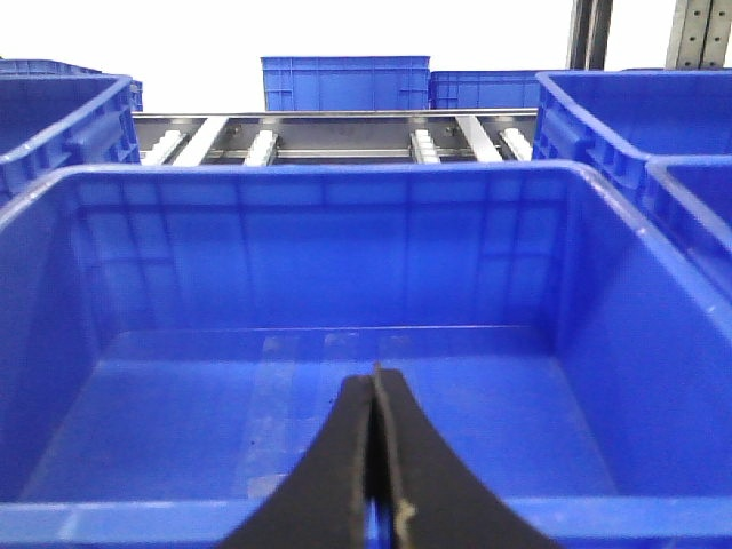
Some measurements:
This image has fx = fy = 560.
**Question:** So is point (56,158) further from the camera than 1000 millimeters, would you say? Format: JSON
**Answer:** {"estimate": false}

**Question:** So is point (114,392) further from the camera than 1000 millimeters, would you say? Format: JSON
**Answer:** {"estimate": false}

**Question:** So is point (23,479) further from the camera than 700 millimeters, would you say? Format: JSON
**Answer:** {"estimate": false}

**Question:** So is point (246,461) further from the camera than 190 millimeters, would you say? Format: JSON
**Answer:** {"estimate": true}

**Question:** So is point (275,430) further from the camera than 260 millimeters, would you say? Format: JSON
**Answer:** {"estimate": true}

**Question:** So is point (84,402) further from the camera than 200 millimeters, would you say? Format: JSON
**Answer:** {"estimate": true}

